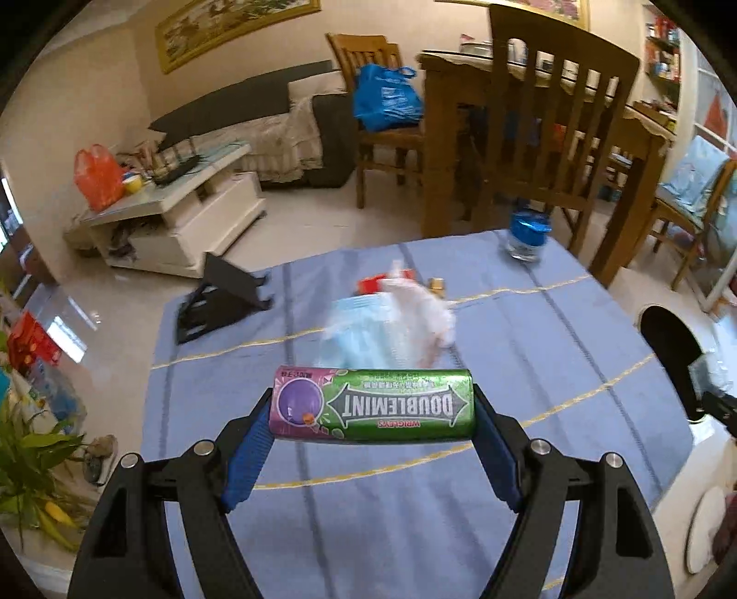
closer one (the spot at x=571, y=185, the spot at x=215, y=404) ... The spot at x=215, y=404
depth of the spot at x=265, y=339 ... 304 mm
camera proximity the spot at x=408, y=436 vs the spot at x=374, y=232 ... The spot at x=408, y=436
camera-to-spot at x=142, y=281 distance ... 1194 mm
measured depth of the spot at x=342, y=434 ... 94 mm
